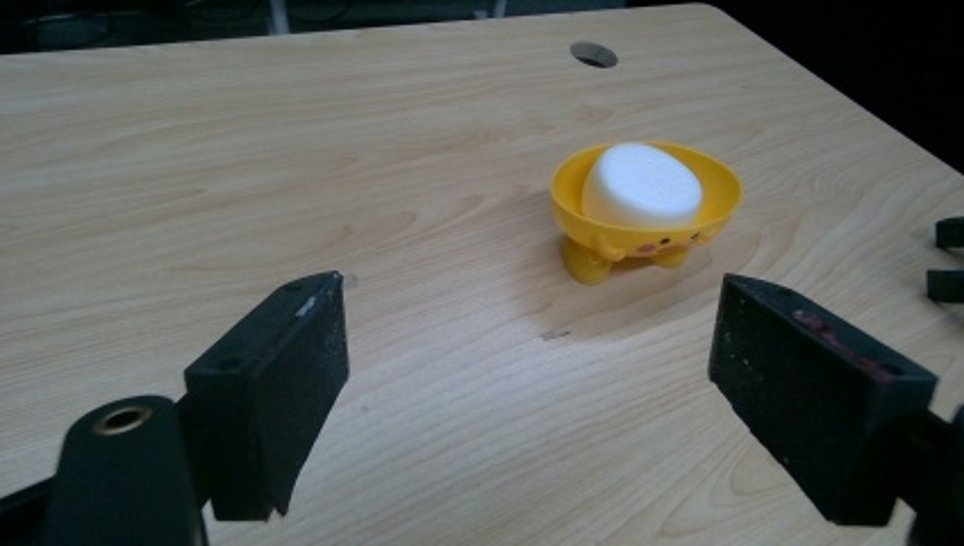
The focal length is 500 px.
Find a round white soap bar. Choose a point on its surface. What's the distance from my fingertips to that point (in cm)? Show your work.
Where the fingertips would meet: at (524, 306), depth ≈ 11.4 cm
Round white soap bar: at (640, 189), depth ≈ 27.2 cm
Forward = object depth − fingertip depth = 27.2 − 11.4 = 15.8 cm
Right of the fingertips ≈ 7.7 cm
Down from the fingertips ≈ -5.4 cm
Total distance = √(forward² + right² + down²) = √(15.8² + 7.7² + (-5.4)²) = 18.4 cm
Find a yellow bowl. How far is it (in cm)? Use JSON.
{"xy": [601, 244], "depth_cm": 27.2}
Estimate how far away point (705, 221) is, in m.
0.296
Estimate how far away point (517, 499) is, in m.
0.223
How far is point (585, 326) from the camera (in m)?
0.288
